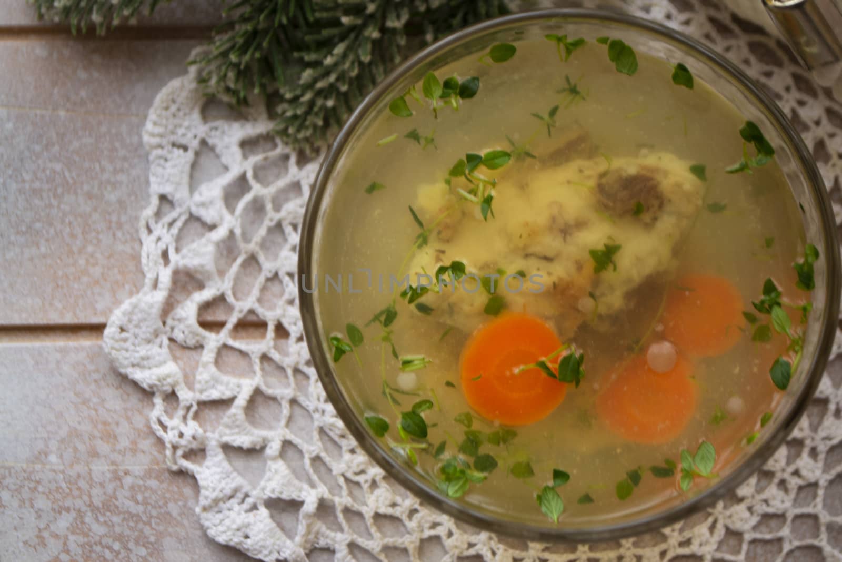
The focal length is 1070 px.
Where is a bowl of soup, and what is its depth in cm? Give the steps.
Location: (567, 275)
Opposite edges: (301, 246), (836, 305)
Size in pixels = √((836 − 301)² + (305 − 246)²) = 538 px
True size ≈ 15.4 cm
Depth = focal length × true size / size in pixels = 1070 × 15.4 / 538 = 30.6 cm
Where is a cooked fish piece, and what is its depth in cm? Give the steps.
Location: (558, 237)
Opposite edges: (412, 275), (702, 197)
Size in pixels = √((702 − 412)² + (275 − 197)²) = 300 px
True size ≈ 8.5 cm
Depth = focal length × true size / size in pixels = 1070 × 8.5 / 300 = 30.3 cm
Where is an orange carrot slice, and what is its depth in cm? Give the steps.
Location: (503, 366)
Opposite edges: (505, 314), (516, 425)
Size in pixels = √((516 − 505)² + (425 − 314)²) = 112 px
True size ≈ 3.1 cm
Depth = focal length × true size / size in pixels = 1070 × 3.1 / 112 = 29.6 cm
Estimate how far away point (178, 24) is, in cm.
35.7
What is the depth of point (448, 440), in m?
0.306
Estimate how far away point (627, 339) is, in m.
0.302
